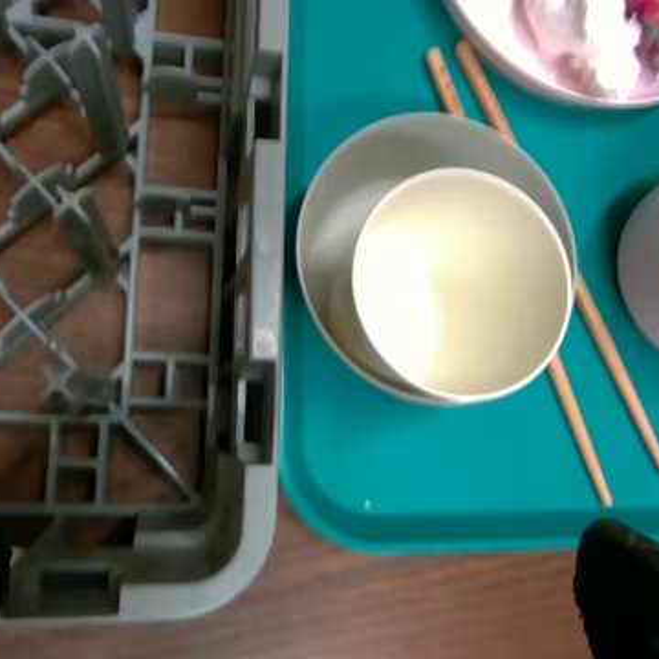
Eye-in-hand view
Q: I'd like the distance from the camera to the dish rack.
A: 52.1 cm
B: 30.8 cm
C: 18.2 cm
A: C
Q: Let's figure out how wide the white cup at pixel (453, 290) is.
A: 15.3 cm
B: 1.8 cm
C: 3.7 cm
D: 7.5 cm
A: D
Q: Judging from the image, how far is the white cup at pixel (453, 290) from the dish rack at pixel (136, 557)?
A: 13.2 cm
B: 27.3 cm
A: A
